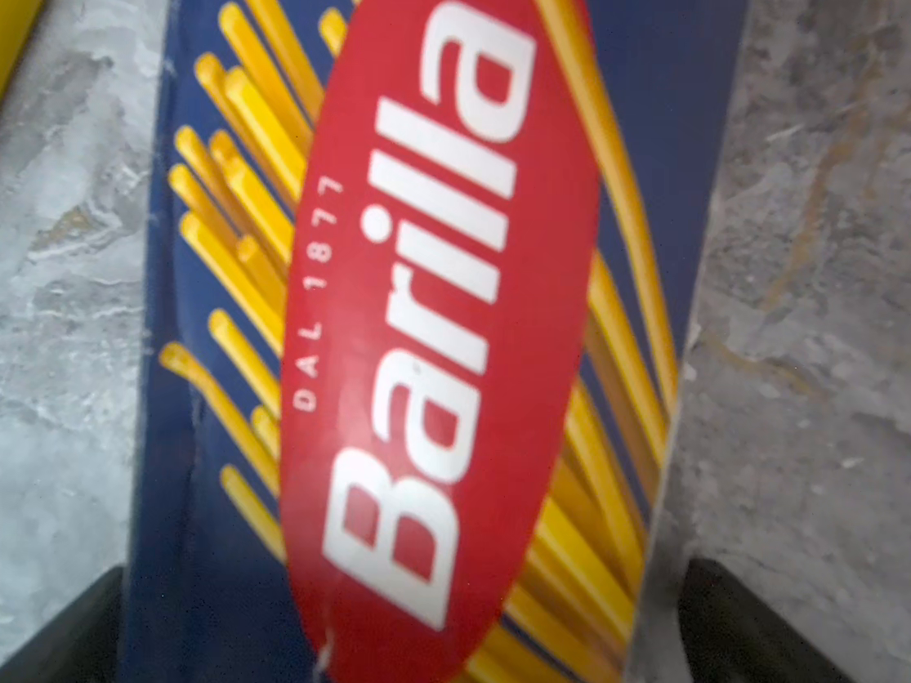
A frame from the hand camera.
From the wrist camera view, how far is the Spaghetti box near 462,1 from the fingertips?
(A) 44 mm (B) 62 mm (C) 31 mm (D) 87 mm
(D) 87 mm

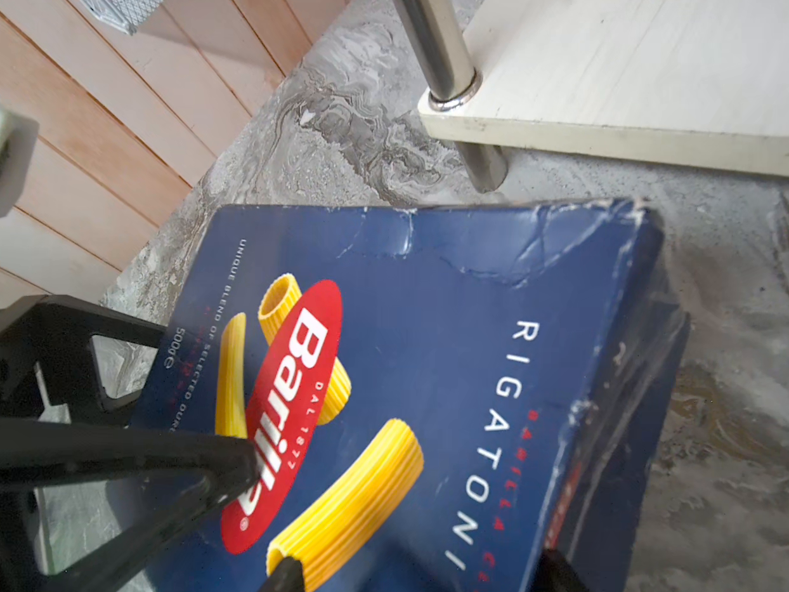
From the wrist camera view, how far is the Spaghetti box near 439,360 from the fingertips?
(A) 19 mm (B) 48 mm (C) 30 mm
(B) 48 mm

